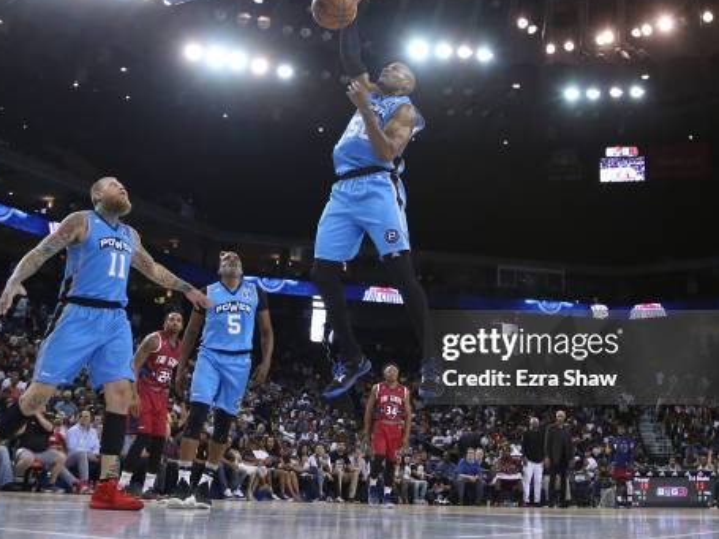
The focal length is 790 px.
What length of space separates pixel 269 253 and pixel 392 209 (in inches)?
1201

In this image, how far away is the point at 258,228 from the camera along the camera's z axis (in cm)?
3504

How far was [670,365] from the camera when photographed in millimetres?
19021

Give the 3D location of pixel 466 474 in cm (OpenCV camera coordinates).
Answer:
(225, 431, 1675)

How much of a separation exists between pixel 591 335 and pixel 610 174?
48.4 ft

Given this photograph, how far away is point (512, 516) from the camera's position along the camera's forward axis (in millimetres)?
8031

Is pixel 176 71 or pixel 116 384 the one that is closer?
pixel 116 384

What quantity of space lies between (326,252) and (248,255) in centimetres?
3050

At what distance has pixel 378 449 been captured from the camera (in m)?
11.5

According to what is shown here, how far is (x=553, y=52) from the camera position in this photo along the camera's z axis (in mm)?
25213

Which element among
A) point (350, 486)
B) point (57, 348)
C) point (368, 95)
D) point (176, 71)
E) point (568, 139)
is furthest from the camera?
point (568, 139)

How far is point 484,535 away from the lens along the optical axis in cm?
440

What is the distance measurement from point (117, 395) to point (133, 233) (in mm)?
1201

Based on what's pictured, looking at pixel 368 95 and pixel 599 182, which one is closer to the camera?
pixel 368 95

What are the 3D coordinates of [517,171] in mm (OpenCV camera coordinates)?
(6592, -4096, 33083)

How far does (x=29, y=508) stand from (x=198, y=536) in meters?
2.40

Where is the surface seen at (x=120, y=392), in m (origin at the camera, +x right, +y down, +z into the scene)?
(-1.66, 0.86, 5.47)

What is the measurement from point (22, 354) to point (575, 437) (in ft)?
51.8

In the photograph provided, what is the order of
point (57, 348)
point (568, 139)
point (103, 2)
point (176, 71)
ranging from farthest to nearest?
point (568, 139), point (176, 71), point (103, 2), point (57, 348)

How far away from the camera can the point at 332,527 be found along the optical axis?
464 centimetres

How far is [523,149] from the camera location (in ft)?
105

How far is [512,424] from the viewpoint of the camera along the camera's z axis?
85.2ft

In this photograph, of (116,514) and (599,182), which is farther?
(599,182)
